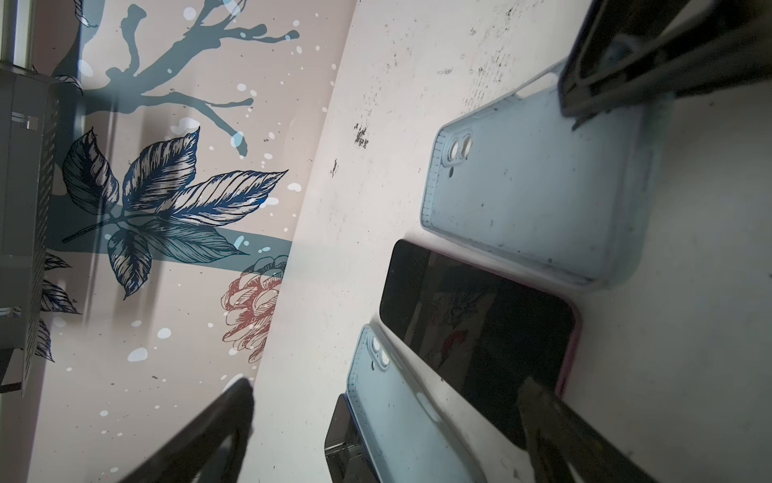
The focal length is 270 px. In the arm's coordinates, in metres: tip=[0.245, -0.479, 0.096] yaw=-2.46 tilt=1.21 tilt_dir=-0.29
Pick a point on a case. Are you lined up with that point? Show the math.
Case: pixel (535, 188)
Going straight down, the gripper lands at: (522, 382)
Offset right in the image ≈ 0.043 m
Offset up in the image ≈ 0.073 m
Image right, in the arm's axes = (cos(yaw), sin(yaw)) = (cos(-2.46), sin(-2.46)) = (-0.777, -0.630)
Image up, in the arm's axes = (-sin(yaw), cos(yaw)) = (0.630, -0.777)
Move = offset right * image right + offset up * image up = 0.043 * (-0.777, -0.630) + 0.073 * (0.630, -0.777) = (0.013, -0.084) m
Target = tip + move = (0.245, -0.479) + (0.013, -0.084) = (0.258, -0.563) m
Distance to move = sqrt(0.013^2 + (-0.084)^2) = 0.085 m
Lined up (within 0.02 m)? 0.085 >= 0.02, so no
